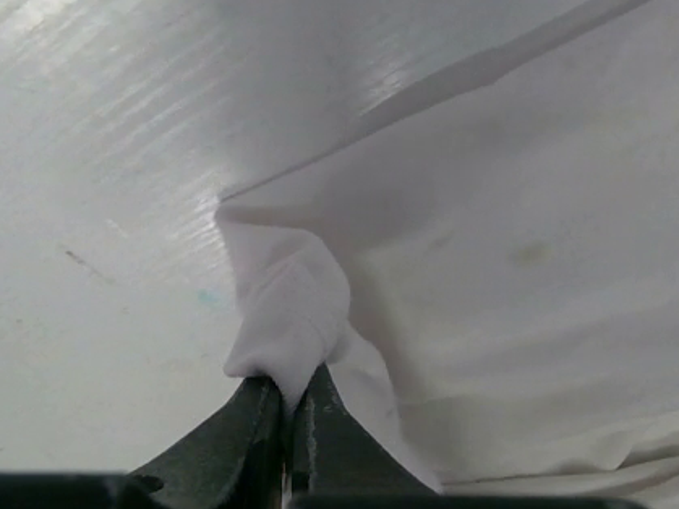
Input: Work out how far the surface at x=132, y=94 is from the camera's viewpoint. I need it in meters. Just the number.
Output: 0.146
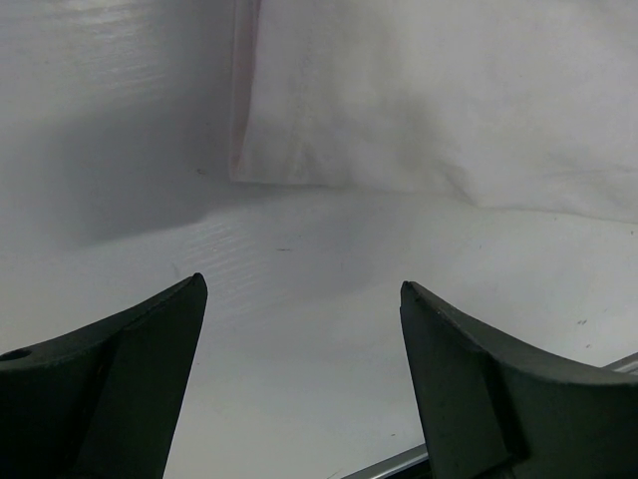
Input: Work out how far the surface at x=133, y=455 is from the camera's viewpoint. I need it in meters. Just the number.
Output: 0.094
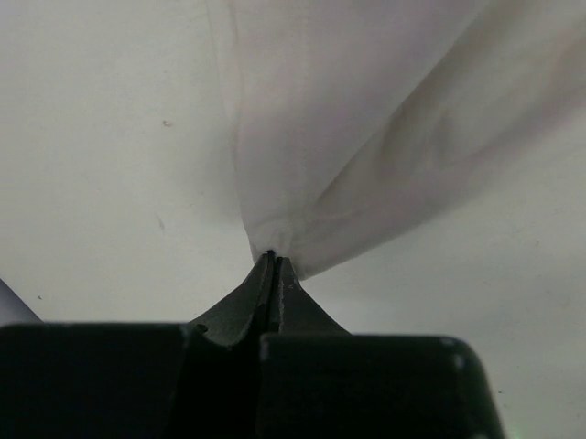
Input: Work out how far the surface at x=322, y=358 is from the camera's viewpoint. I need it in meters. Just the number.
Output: 0.032
